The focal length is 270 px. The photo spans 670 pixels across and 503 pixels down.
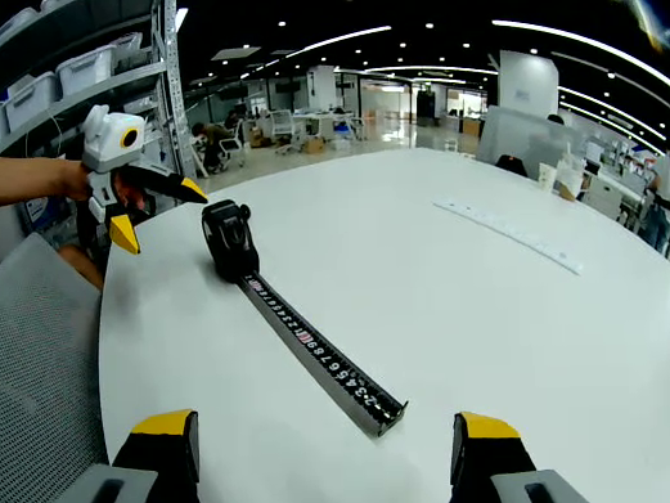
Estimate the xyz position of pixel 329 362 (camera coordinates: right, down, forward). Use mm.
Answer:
(-4, 82, 192)

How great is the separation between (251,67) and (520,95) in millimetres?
5131

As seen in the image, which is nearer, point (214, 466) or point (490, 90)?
point (214, 466)

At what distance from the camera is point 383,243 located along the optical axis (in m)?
0.36

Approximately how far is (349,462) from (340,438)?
0.02m

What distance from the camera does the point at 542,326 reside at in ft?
0.72

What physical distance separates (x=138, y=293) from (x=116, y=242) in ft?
0.32

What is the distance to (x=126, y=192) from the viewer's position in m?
0.28

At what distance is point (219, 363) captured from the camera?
202mm

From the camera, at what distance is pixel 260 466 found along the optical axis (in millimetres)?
128

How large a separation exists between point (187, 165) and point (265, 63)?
5.07 m

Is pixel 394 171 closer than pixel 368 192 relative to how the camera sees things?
No

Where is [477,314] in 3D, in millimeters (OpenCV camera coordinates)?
(145, 60, 243)

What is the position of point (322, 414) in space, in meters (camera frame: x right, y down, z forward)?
(-0.008, 0.112, 0.164)

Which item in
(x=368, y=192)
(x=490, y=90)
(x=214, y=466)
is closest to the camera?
(x=214, y=466)

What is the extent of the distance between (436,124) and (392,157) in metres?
5.21

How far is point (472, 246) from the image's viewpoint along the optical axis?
0.36m

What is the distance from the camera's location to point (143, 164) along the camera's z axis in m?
0.29

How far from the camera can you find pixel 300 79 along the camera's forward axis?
16.346 ft

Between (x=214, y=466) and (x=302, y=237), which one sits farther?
(x=302, y=237)

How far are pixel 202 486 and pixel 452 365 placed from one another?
208 mm

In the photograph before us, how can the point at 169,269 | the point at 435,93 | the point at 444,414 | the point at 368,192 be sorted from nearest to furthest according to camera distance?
the point at 444,414 < the point at 169,269 < the point at 368,192 < the point at 435,93

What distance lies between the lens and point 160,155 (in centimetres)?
96.8
